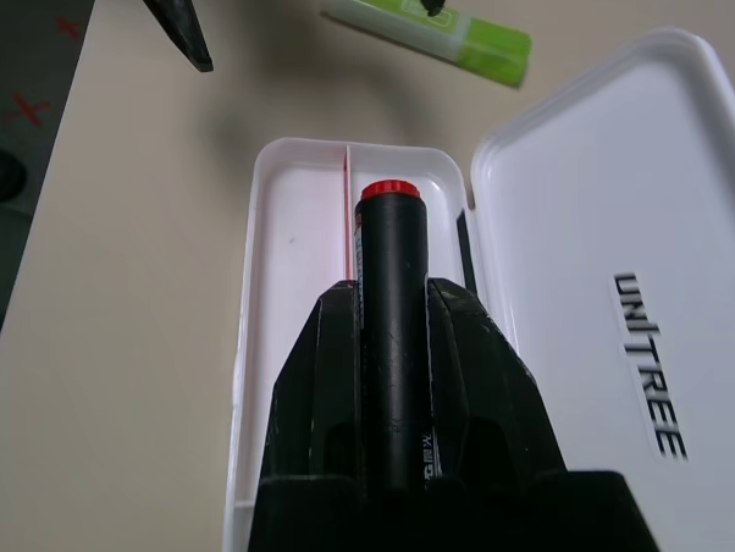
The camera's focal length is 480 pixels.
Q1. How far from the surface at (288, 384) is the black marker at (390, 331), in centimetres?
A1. 3.3 centimetres.

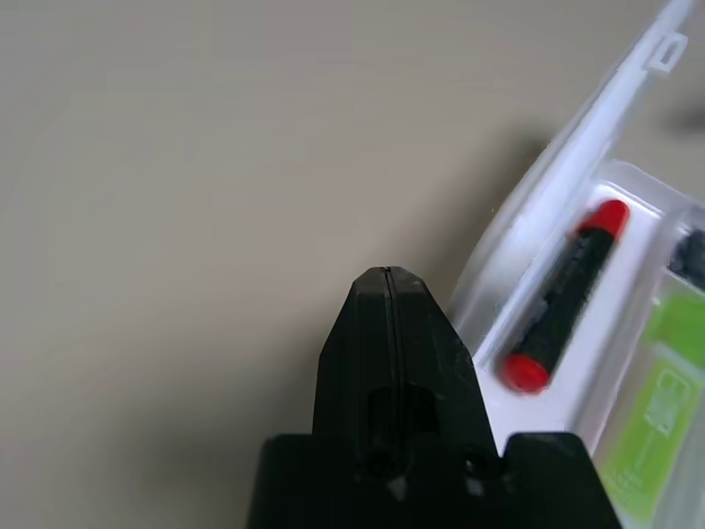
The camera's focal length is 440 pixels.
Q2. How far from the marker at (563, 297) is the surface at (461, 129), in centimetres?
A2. 11.8 centimetres.

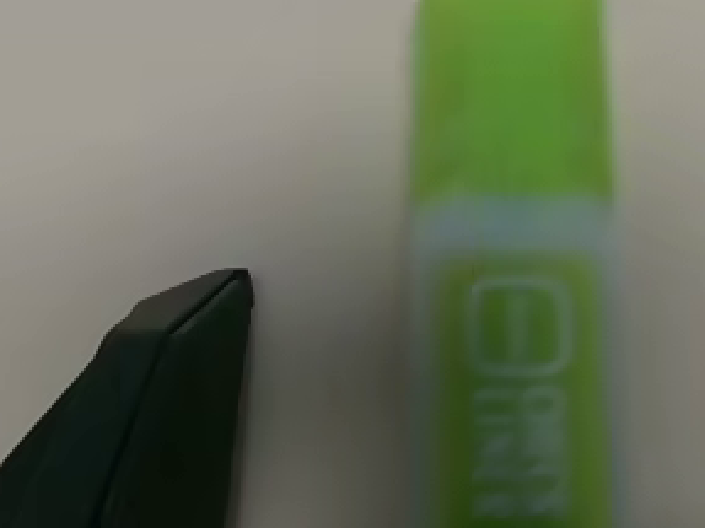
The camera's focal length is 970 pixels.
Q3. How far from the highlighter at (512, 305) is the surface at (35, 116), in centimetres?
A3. 7.6 centimetres.

